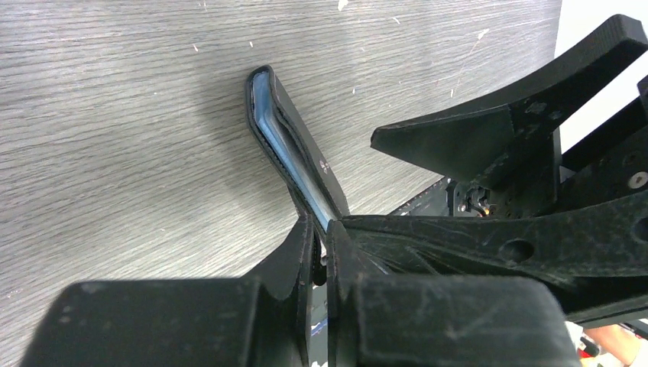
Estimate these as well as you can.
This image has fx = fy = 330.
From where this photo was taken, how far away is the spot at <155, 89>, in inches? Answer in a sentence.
The spot at <155, 89> is at a depth of 6.7 inches.
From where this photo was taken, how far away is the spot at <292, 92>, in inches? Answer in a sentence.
The spot at <292, 92> is at a depth of 8.9 inches.
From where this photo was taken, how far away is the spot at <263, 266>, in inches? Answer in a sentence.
The spot at <263, 266> is at a depth of 3.5 inches.
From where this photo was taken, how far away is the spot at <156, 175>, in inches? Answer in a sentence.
The spot at <156, 175> is at a depth of 7.0 inches.
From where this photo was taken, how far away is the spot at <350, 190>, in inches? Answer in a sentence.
The spot at <350, 190> is at a depth of 11.4 inches.
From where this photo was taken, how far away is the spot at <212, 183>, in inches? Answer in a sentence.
The spot at <212, 183> is at a depth of 7.9 inches.
